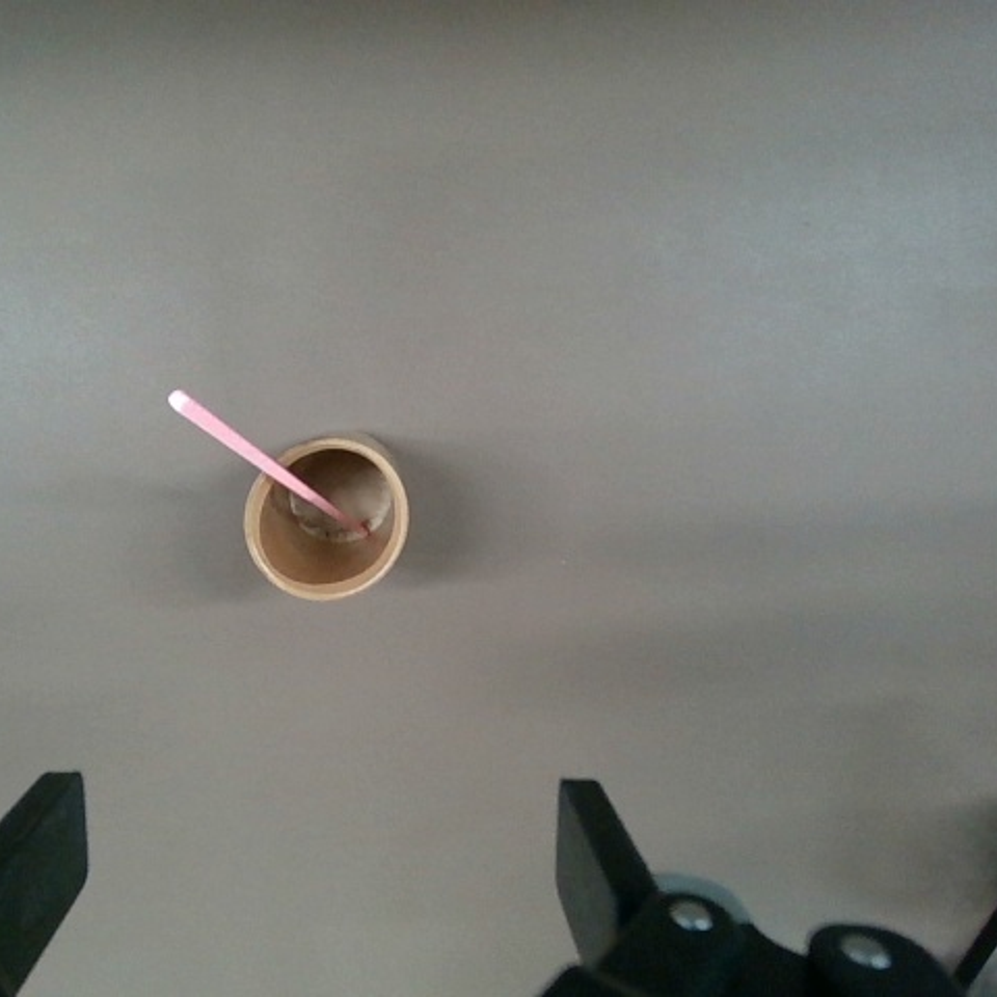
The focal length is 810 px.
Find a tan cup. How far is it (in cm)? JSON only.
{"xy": [304, 551], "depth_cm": 46.8}
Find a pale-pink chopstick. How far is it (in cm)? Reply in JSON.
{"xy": [244, 445], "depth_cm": 36.7}
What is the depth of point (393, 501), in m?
0.407
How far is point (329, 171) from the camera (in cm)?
49.7
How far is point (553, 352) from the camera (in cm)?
51.1
